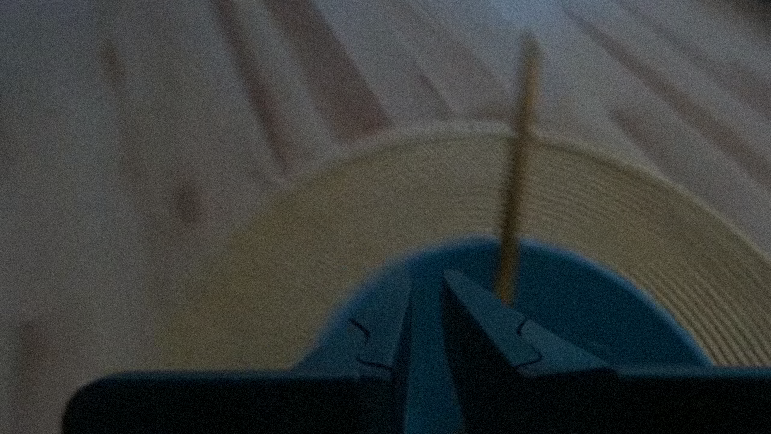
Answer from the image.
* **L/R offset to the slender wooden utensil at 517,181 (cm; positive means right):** +6.9
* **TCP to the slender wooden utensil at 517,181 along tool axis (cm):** 14.9
